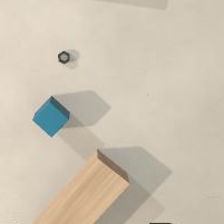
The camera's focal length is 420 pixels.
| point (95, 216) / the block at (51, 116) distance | 9.5 cm |
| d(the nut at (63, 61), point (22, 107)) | 5.6 cm |
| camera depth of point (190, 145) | 38.3 cm |
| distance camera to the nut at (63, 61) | 34.8 cm |
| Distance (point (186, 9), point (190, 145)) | 11.7 cm |
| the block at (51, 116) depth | 34.4 cm |
